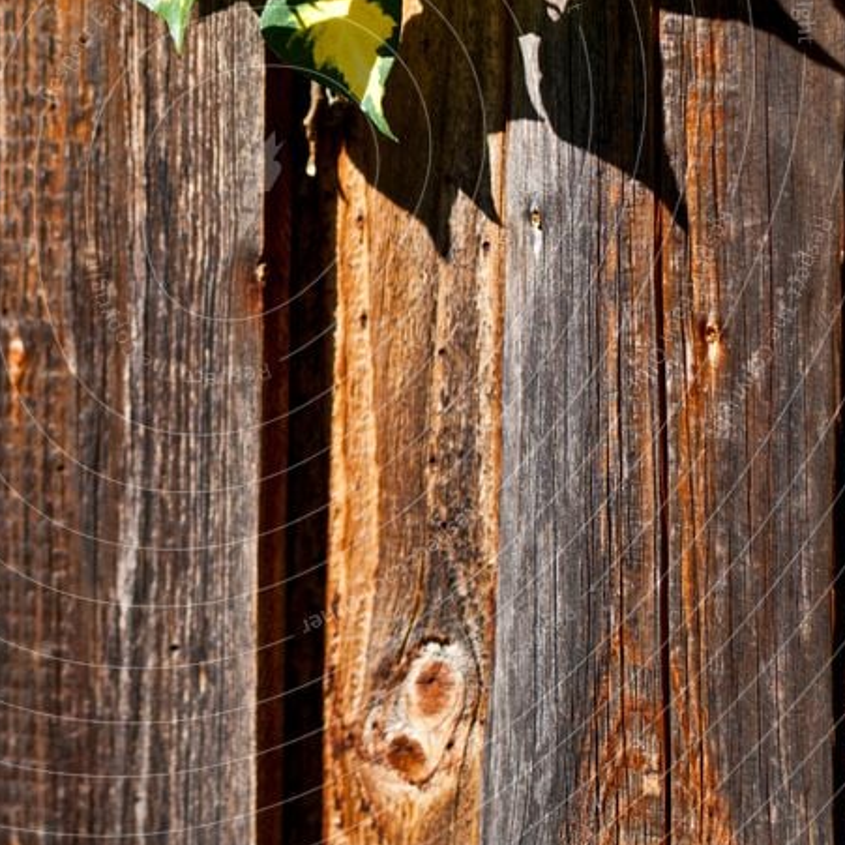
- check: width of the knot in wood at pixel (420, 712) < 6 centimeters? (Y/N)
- Y
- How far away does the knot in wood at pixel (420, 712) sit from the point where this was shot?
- 23.7 inches
